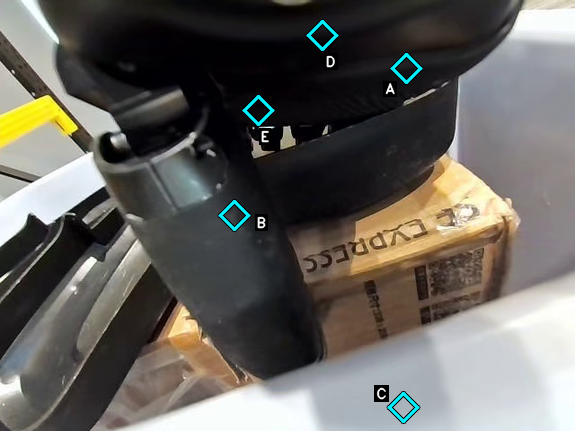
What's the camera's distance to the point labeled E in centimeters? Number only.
6.2

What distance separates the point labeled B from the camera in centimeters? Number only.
6.3

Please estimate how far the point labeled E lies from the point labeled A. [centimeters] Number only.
3.1

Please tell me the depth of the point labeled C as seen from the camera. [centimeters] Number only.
6.0

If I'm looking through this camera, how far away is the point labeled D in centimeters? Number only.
4.3

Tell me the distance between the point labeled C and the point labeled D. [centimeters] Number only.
7.6

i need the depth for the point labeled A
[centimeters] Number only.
5.0

